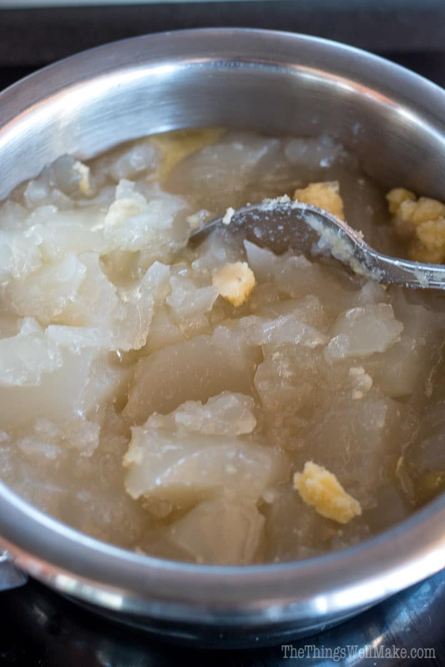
- Depth ordering question: point (204, 199) in front of the white gelatin piece located at (201, 452) relative to the camera? (yes/no)
- No.
- What's the camera depth reading for point (346, 344)? Round it.
- 34 cm.
- distance from camera to point (442, 413)? Round it.
- 32 cm.
- the depth at point (93, 414)? Round it.
- 33 cm.
- Estimate the true distance between the white gelatin piece located at (201, 452) and point (346, 344). Round it.
- 7 cm.
